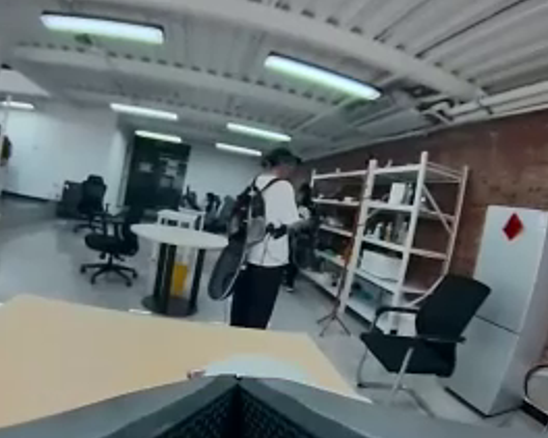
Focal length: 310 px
**What depth would a depth sensor at the camera report for point column 432, row 225? Reply in plain English.**
Roughly 3.6m from the viewpoint.

**I want to know how far point column 374, row 81 is from the camera. Reply in plain English.**
Around 3.6m.

**From this vantage point, how far off is point column 281, row 111? Reply in plain English.**
Maybe 5.3m.

**how far is it point column 374, row 81 to point column 490, row 129
Reply in plain English.**
~1.4m

**What's the distance between point column 281, row 111 and point column 216, row 140? Reply in plain English.**
Best guess: 1.2m.

